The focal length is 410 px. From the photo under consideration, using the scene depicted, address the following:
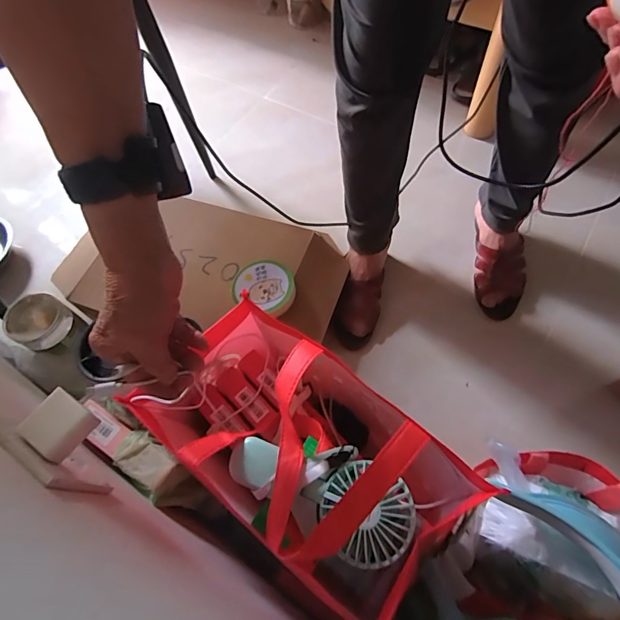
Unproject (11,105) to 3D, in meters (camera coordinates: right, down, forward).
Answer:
(-0.744, -0.514, 1.018)

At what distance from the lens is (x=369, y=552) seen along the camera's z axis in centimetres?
35.8

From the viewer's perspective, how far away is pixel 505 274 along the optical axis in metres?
0.717

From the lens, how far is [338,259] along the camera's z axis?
71.0 cm

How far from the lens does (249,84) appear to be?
102.6 cm

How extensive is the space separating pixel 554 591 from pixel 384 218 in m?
0.499

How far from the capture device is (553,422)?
0.646 m

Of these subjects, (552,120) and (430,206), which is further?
(430,206)

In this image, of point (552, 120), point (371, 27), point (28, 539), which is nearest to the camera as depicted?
point (371, 27)

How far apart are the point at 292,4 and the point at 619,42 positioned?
1170 millimetres

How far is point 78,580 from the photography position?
859mm

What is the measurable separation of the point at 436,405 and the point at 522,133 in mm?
419

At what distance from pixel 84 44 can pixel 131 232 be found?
0.109 m

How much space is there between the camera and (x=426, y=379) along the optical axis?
0.686 meters

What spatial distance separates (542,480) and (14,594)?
3.042 feet

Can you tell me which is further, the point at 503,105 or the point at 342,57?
the point at 503,105

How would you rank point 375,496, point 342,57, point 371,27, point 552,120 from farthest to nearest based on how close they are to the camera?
point 552,120 → point 342,57 → point 371,27 → point 375,496

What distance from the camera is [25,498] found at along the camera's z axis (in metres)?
0.861

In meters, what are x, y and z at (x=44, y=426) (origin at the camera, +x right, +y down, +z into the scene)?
(-0.203, 0.088, 0.328)

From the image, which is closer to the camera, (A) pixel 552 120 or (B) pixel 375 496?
(B) pixel 375 496

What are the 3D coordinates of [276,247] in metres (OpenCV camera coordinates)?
(-0.056, -0.109, 0.709)

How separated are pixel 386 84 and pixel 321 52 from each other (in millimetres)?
809

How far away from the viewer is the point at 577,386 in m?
0.674
